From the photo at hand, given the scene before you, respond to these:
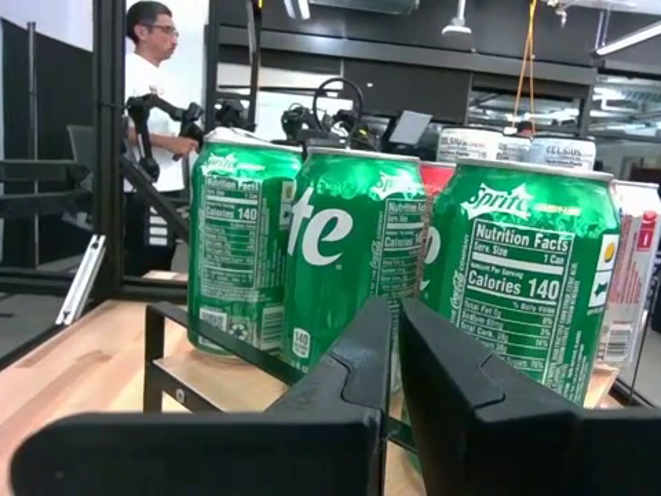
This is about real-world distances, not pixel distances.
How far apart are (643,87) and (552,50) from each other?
93.6cm

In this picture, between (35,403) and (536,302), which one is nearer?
(536,302)

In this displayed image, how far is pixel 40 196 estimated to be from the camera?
859mm

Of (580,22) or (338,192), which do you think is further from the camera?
(580,22)

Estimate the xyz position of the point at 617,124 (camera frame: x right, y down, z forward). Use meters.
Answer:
(2.646, -1.136, 3.921)

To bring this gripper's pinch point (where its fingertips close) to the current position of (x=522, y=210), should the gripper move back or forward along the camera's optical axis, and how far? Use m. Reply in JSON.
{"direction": "forward", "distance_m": 0.056}

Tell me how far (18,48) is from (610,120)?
4.745 metres

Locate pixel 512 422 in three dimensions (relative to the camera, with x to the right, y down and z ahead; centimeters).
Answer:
(1.9, 1.8, 4.6)

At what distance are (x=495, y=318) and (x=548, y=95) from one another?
437.6cm

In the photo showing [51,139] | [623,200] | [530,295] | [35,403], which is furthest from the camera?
[51,139]

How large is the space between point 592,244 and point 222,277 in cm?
18.4

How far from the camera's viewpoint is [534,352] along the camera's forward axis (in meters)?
0.164

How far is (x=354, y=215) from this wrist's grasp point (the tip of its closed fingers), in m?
0.098

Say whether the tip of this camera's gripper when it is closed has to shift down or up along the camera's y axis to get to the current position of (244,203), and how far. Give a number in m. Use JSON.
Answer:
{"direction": "up", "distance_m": 0.041}

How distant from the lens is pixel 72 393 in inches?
18.92

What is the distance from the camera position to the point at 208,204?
24.3 centimetres

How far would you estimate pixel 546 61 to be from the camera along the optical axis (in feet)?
12.566

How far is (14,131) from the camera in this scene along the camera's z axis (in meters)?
3.173

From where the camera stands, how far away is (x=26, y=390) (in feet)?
1.587

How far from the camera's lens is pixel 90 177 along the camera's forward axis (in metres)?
0.851

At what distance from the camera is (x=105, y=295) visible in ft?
2.489

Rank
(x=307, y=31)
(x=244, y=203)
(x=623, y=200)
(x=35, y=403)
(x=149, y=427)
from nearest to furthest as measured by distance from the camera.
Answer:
(x=149, y=427), (x=244, y=203), (x=623, y=200), (x=35, y=403), (x=307, y=31)

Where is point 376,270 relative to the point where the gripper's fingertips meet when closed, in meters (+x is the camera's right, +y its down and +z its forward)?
(0.003, -0.007, 0.097)

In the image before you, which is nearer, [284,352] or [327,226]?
[327,226]

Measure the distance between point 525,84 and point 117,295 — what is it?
13.161 feet

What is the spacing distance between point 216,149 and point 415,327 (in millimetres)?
189

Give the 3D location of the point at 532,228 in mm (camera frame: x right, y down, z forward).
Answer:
(75, -7, 161)
